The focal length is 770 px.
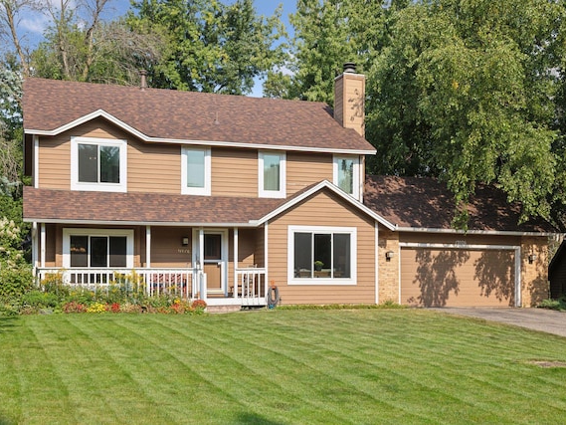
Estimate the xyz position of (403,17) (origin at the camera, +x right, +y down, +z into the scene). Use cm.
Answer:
(390, -631, 2487)

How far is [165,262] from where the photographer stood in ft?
76.1

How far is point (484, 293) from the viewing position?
2596 cm

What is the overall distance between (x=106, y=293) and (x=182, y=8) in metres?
26.8

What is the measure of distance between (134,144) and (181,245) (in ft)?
11.1

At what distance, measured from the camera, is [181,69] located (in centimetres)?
4288

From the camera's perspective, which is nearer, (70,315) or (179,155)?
(70,315)

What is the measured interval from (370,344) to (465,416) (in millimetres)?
5041

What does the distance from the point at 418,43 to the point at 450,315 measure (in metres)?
9.39

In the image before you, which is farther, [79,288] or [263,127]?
[263,127]

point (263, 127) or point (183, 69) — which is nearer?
point (263, 127)

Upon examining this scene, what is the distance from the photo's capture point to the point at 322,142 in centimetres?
2523

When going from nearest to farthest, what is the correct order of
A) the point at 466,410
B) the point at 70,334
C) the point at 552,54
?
the point at 466,410 → the point at 70,334 → the point at 552,54

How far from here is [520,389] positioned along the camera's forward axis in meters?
10.8

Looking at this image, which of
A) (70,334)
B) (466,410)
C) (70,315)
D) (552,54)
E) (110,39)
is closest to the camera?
(466,410)

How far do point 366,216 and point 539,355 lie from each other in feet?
33.8

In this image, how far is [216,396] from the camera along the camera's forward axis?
9.84 m

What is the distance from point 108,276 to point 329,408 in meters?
12.7

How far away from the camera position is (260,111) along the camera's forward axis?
27.3 metres

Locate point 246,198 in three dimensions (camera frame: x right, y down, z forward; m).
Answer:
(-1.17, -0.44, 24.33)

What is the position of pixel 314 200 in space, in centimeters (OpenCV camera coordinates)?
(95, -36, 2303)

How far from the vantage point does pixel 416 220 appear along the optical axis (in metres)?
25.1

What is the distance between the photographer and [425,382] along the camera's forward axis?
11.0 m
